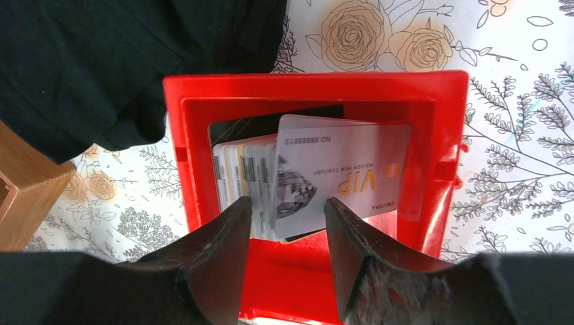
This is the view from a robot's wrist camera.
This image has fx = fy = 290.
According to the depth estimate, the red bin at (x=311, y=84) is 11.2 centimetres from the camera.
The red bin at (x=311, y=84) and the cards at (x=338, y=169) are 4.3 centimetres apart.
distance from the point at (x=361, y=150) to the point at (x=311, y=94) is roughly 4.1 centimetres
